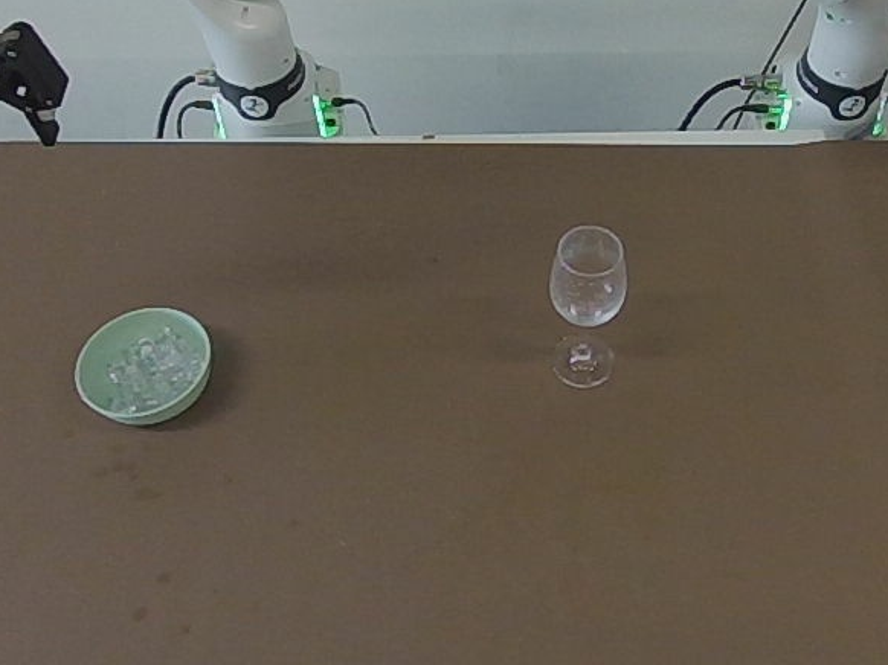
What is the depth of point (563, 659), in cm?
85.7
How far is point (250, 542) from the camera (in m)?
0.918
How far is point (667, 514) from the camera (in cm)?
94.4
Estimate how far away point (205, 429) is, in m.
0.989
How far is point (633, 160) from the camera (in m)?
1.238
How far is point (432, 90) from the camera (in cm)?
195.3
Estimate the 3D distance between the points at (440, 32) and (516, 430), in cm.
110.4
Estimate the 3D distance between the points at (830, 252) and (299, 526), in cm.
69.3
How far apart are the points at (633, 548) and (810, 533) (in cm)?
17.9
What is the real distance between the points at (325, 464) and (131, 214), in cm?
44.7
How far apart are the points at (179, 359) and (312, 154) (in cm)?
35.8
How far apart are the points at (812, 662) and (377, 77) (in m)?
1.477
